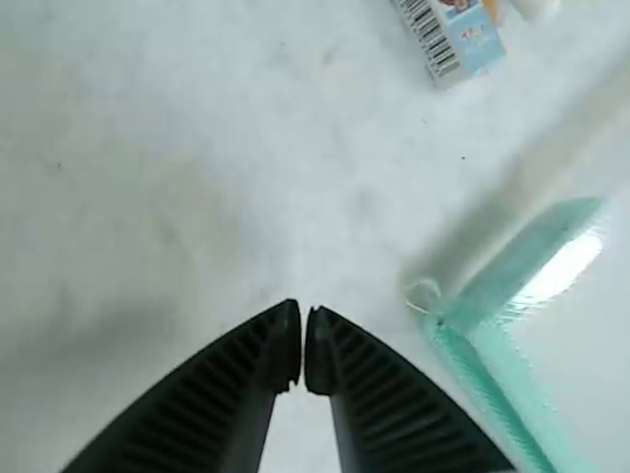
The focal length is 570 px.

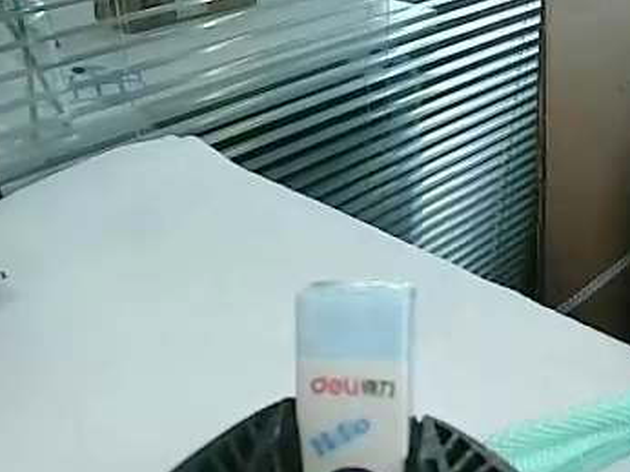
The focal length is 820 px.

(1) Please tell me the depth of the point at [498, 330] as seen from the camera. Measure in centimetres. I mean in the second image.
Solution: 50 centimetres.
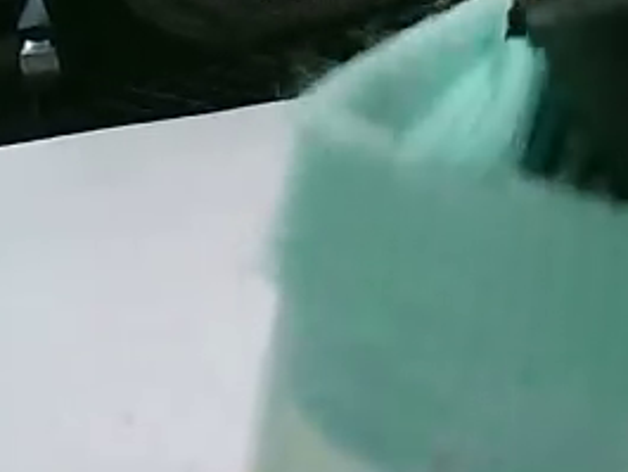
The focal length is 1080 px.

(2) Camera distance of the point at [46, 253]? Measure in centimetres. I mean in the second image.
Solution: I'd estimate 56 centimetres.
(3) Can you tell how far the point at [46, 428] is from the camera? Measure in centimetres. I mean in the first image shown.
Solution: About 14 centimetres.
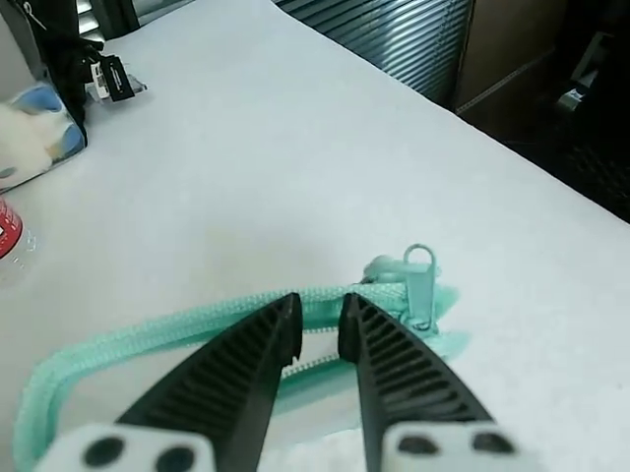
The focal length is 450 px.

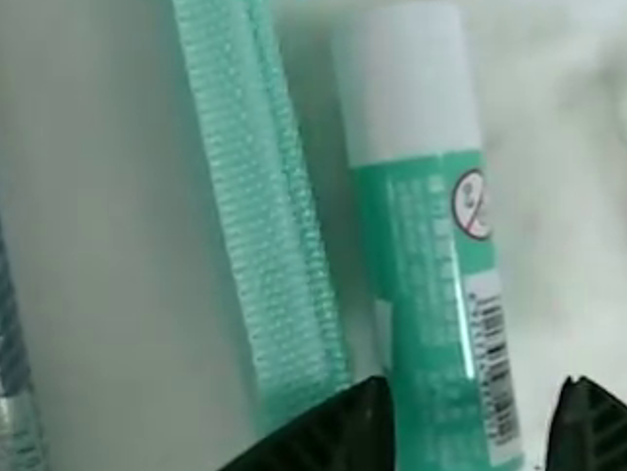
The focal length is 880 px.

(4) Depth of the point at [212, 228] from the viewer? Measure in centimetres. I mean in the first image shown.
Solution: Its depth is about 16 centimetres.
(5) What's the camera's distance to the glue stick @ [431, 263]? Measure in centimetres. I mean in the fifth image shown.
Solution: Roughly 14 centimetres from the viewpoint.
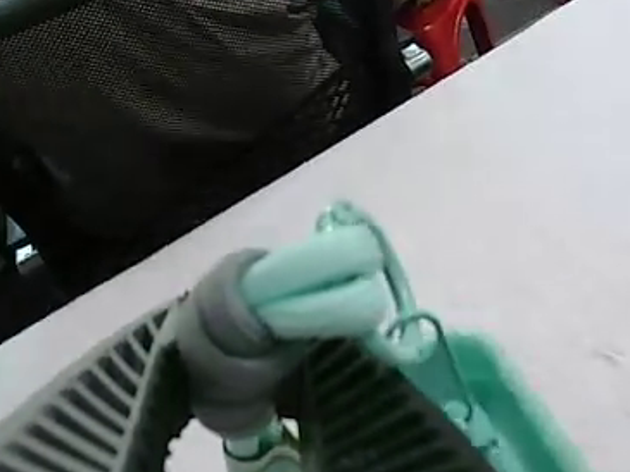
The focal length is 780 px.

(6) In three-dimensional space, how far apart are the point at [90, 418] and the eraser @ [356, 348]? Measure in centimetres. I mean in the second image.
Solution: ~34 centimetres
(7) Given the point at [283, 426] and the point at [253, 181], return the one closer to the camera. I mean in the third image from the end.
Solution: It looks like the point at [283, 426] is nearer.
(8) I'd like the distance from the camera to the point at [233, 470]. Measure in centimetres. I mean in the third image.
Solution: 31 centimetres, roughly.
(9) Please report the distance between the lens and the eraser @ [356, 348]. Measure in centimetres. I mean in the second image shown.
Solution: 13 centimetres, roughly.
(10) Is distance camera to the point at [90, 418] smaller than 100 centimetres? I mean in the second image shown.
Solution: Yes
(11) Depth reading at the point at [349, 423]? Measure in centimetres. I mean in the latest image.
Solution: About 11 centimetres.
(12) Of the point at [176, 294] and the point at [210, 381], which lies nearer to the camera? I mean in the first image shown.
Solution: The point at [210, 381].
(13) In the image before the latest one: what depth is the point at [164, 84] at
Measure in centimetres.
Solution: 15 centimetres or so.
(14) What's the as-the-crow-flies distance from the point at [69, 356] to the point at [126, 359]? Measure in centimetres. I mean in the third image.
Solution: Just about 2 centimetres.
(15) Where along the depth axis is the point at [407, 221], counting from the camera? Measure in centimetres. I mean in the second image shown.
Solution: The camera is 105 centimetres from the point at [407, 221].
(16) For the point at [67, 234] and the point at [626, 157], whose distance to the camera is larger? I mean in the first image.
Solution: I think the point at [626, 157].
